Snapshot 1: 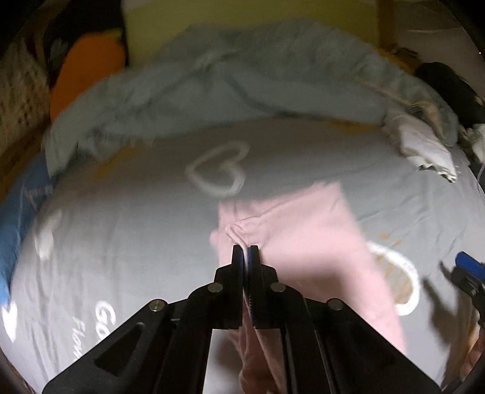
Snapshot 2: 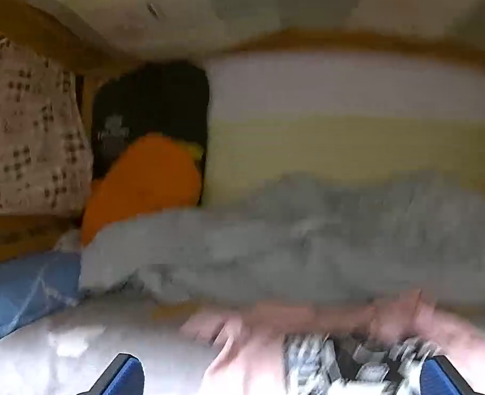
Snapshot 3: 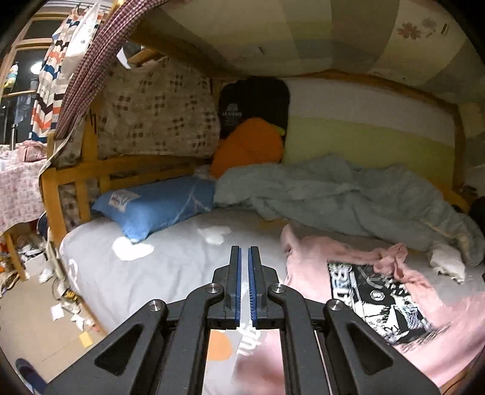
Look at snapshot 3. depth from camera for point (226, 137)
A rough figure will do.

about 130 cm

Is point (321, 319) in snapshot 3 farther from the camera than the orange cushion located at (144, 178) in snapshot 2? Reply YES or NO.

NO

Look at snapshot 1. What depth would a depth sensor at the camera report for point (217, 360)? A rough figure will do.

about 12 cm

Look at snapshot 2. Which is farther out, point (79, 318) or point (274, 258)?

point (274, 258)

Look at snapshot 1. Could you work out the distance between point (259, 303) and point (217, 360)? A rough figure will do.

about 12 cm

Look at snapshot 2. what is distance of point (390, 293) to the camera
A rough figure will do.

about 63 cm

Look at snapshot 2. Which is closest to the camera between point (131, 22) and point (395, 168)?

point (131, 22)

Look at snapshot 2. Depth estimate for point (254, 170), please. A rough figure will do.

about 129 cm

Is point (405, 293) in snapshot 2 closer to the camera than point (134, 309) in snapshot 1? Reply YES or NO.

NO

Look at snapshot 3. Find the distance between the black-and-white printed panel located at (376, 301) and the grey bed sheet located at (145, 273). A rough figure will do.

about 54 cm

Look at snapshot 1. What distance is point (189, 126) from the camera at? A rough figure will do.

about 43 cm

